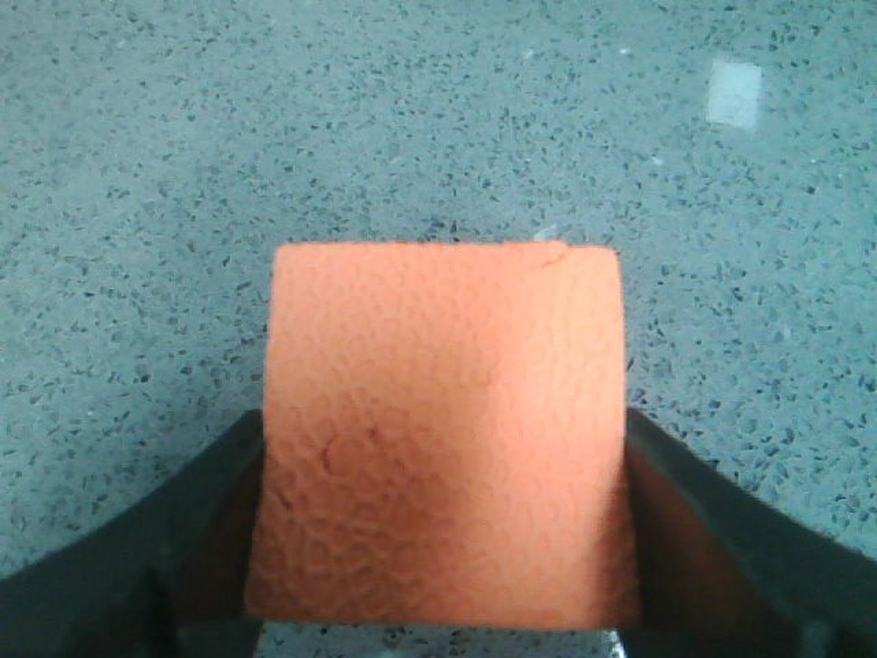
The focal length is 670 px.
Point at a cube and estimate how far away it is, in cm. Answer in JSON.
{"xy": [446, 427], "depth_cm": 10.3}
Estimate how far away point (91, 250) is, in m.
0.188
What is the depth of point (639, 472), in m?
0.096
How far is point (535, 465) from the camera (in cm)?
10.1
